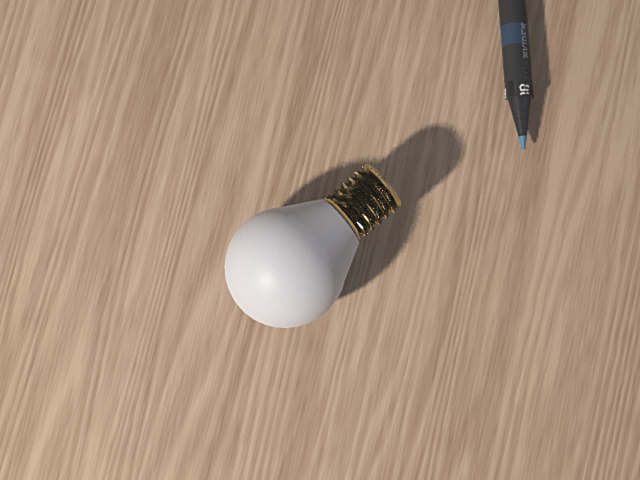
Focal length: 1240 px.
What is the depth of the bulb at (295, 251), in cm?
56.6
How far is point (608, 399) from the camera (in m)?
0.575
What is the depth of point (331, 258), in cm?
53.5
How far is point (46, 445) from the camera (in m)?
0.562
